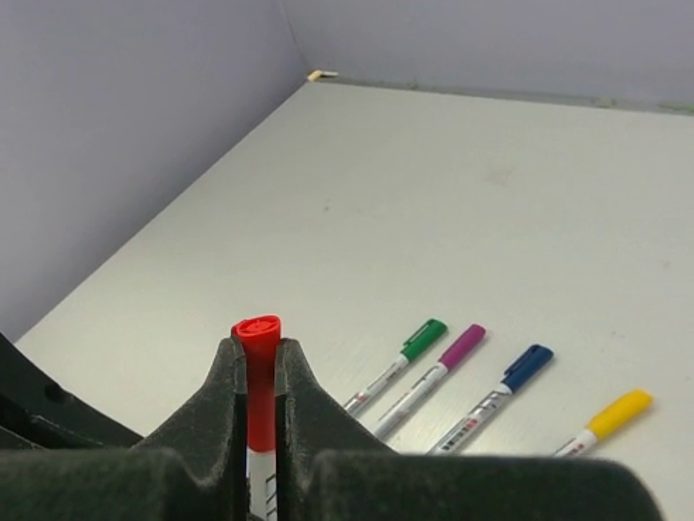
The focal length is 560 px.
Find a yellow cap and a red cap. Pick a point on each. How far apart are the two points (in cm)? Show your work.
Yellow cap: at (631, 404), depth ≈ 33.3 cm
Red cap: at (259, 334), depth ≈ 14.1 cm
Offset across the image ≈ 23.1 cm
Depth offset = 33.3 − 14.1 = 19.2 cm
Straight-line distance = √(offset across the image² + depth offset²) = √(23.1² + 19.2²) = 30.0 cm
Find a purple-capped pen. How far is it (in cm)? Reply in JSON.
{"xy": [475, 334], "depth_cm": 41.0}
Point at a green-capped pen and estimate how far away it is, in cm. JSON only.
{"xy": [434, 328], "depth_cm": 42.7}
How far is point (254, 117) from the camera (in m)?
0.821
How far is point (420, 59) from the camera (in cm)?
70.0
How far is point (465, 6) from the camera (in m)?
0.604
